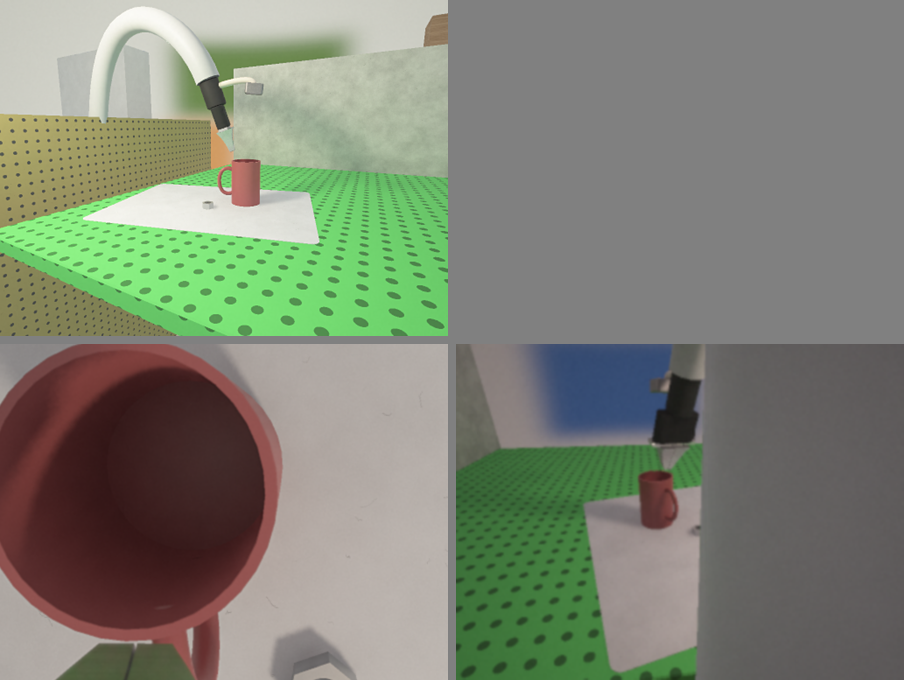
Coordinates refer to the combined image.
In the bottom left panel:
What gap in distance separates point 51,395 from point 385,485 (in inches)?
5.54

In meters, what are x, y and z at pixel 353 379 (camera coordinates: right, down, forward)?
(0.051, -0.052, 0.258)

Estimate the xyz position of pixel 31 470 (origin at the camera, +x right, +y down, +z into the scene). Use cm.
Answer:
(-5.5, -1.2, 18.9)

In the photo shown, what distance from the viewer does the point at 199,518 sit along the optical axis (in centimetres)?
26.8

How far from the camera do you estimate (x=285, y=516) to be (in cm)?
26.8

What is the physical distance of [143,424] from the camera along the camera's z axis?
265 millimetres

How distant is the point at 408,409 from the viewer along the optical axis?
10.15 inches

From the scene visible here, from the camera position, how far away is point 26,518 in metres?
0.184

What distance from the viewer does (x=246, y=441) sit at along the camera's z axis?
10.30 inches

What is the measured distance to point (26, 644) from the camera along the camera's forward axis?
0.286m

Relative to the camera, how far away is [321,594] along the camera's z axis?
10.66 inches

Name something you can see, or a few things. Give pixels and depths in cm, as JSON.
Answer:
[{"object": "mug", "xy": [130, 493], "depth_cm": 26.9}, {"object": "nut", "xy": [322, 669], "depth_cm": 26.1}]
